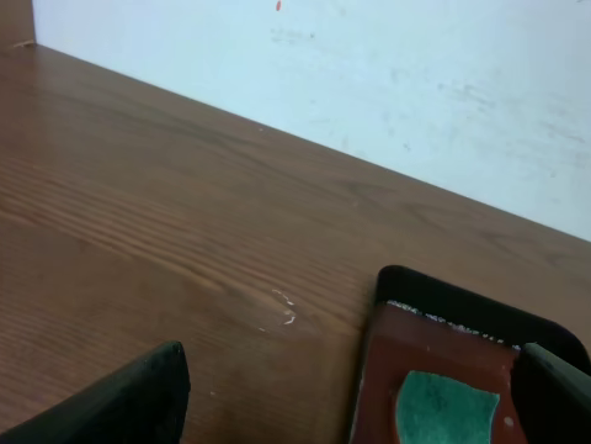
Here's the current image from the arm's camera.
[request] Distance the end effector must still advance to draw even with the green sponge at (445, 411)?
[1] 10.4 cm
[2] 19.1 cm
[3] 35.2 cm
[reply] 1
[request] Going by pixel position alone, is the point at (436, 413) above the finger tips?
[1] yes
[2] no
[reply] 2
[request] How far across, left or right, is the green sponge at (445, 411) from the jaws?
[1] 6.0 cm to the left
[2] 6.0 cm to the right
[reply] 2
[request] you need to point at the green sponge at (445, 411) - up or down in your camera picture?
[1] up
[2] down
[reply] 2
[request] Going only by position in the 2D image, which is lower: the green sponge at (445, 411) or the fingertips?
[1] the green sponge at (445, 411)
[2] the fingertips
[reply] 1
